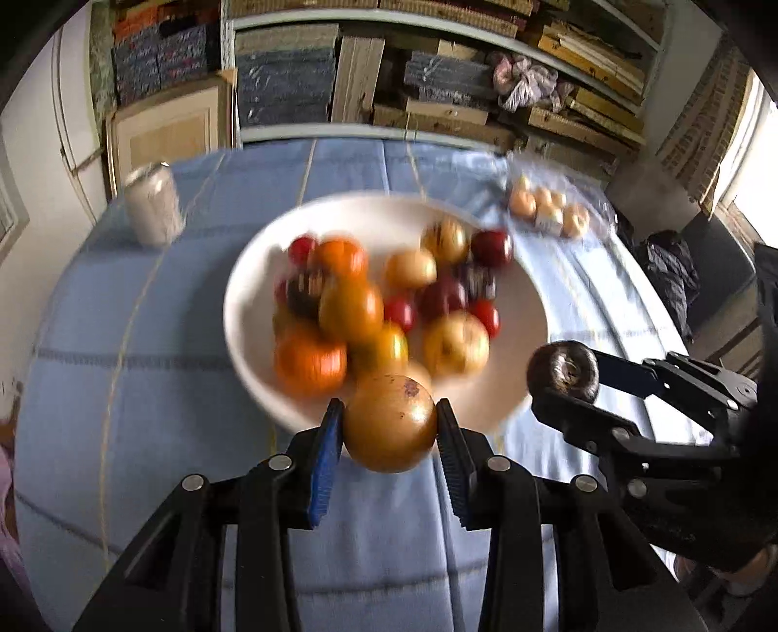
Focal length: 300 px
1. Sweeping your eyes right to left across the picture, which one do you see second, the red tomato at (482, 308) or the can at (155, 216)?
the can
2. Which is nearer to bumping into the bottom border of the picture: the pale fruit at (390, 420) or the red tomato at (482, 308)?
the pale fruit
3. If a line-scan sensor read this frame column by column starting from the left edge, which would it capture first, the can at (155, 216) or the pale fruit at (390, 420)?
the can
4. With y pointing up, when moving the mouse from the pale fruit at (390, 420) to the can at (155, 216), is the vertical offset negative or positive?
positive
